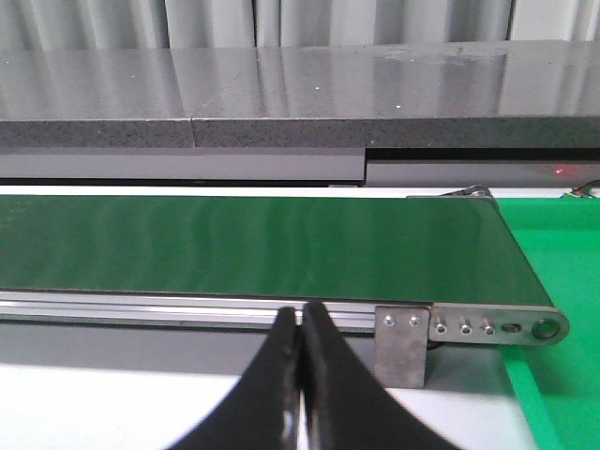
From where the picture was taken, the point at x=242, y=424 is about 67 mm away.
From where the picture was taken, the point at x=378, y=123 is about 560 mm away.
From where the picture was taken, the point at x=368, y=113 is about 576 mm away.
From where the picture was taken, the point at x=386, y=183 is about 615 mm away.
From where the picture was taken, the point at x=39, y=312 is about 324 mm away.
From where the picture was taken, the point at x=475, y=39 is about 1127 mm away.
